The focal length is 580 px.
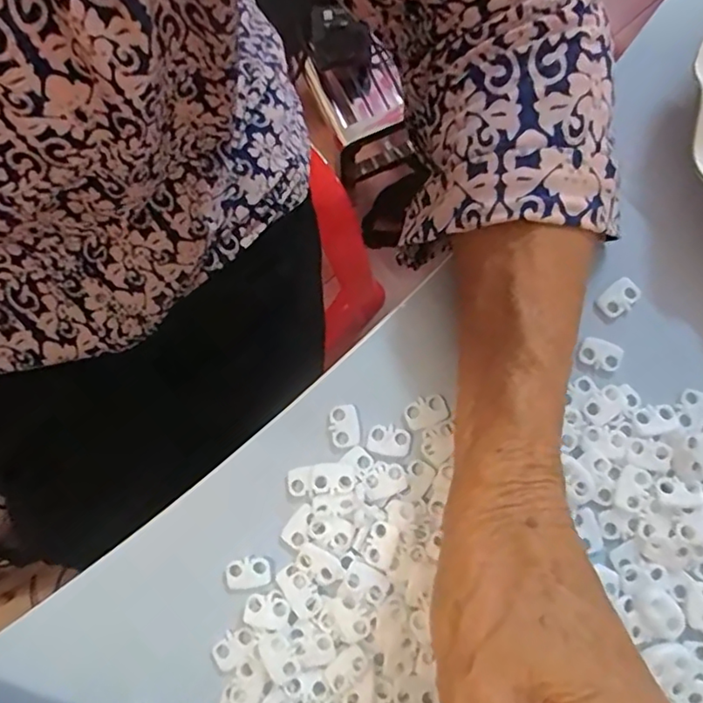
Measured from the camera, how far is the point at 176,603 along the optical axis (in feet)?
0.794

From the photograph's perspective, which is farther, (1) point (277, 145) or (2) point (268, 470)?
(1) point (277, 145)

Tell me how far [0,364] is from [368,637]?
26.4 centimetres

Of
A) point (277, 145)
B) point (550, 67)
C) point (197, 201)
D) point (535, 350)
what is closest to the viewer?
point (535, 350)

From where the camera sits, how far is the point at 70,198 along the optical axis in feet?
0.989

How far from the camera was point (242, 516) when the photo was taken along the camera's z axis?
0.820ft

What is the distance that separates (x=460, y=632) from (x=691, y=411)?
0.148 meters

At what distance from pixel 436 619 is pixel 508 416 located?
0.223ft

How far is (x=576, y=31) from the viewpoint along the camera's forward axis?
0.221 meters

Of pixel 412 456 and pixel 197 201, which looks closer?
pixel 412 456

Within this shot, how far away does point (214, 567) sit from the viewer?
246 mm

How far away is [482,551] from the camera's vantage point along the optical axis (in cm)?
17.9

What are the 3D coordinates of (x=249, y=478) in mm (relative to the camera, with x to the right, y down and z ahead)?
(-44, 55, 254)

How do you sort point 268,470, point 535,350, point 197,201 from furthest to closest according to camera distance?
1. point 197,201
2. point 268,470
3. point 535,350

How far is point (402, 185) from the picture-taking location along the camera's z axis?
1.059 m

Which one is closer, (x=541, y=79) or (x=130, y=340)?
(x=541, y=79)

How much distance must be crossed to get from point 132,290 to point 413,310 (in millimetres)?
189

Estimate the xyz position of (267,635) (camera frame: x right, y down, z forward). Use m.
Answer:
(-0.034, 0.113, 0.233)

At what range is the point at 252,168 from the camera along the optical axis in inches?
14.72

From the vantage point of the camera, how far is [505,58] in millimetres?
226

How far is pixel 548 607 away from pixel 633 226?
0.575ft

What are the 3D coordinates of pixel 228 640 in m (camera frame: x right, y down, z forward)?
(-0.050, 0.118, 0.238)

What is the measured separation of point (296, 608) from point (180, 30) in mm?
257
